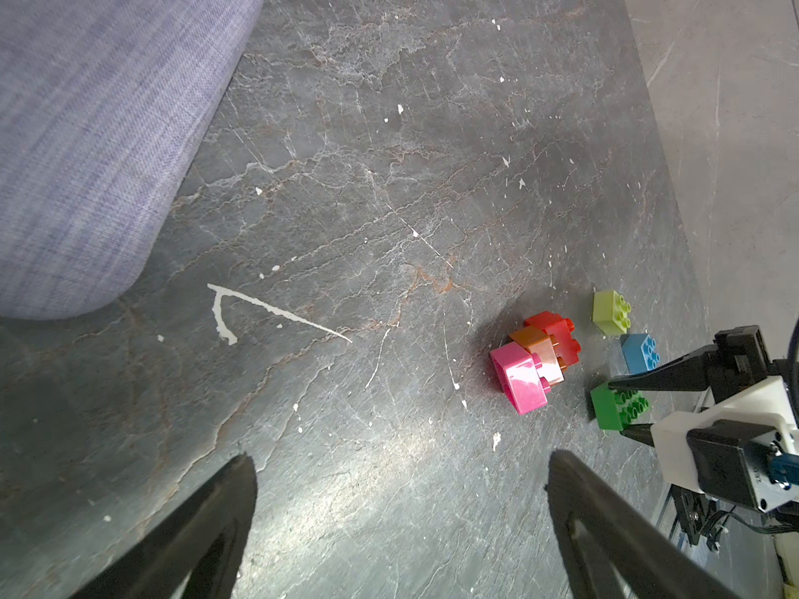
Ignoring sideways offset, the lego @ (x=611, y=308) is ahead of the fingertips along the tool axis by 0.222 m.
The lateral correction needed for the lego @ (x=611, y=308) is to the right.
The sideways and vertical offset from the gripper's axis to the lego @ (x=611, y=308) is 0.205 m right and 0.079 m down.
